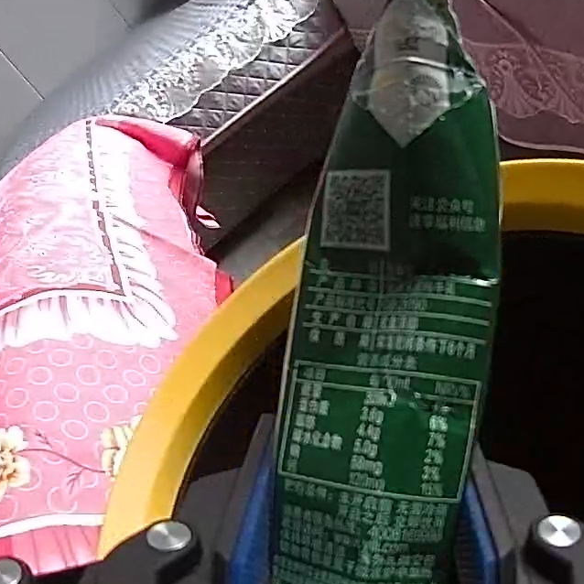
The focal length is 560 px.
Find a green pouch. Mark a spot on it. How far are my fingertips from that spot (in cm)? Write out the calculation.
Where the fingertips would meet: pixel (365, 444), depth: about 12.9 cm
Green pouch: pixel (393, 344), depth: about 9.6 cm
Forward = object depth - fingertip depth = 9.6 - 12.9 = -3.3 cm
Right of the fingertips: about 0.4 cm
Down from the fingertips: about -2.7 cm
Distance = sqrt(forward^2 + right^2 + down^2) = sqrt((-3.3)^2 + 0.4^2 + (-2.7)^2) = 4.3 cm
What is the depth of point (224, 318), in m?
0.241
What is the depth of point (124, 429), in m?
0.277
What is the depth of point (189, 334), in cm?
40.9
